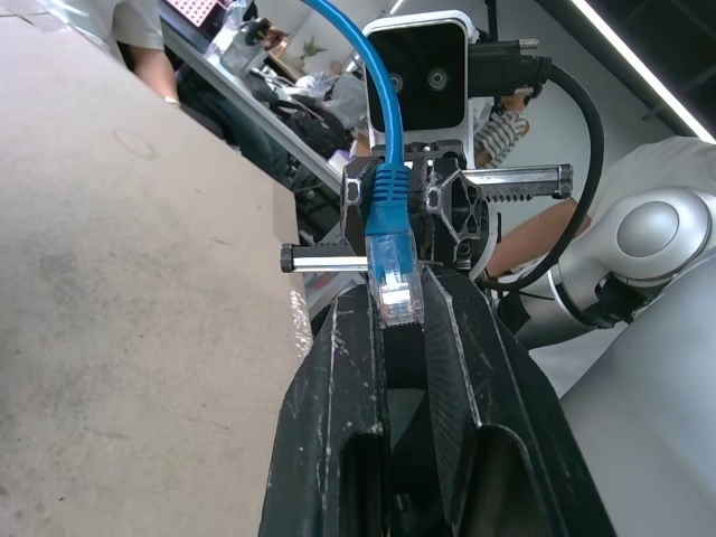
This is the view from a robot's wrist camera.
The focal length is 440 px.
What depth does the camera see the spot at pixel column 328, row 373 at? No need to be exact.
66 mm
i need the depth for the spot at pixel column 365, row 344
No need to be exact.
71 mm
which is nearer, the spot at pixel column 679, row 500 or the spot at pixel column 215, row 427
The spot at pixel column 679, row 500
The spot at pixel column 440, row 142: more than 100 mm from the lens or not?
Yes
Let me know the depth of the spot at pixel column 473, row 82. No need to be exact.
167 mm
